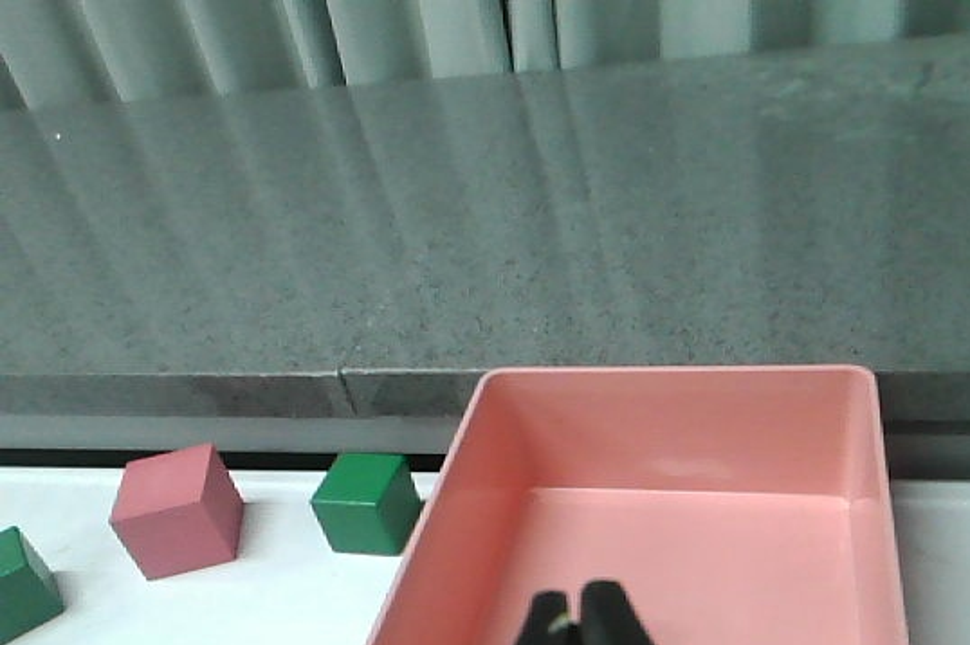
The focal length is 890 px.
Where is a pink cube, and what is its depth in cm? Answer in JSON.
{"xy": [177, 508], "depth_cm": 58.5}
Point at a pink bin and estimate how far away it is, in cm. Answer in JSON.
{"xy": [723, 490], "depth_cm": 58.7}
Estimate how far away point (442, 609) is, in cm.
47.7
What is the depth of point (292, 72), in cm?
118.9
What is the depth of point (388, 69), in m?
1.15
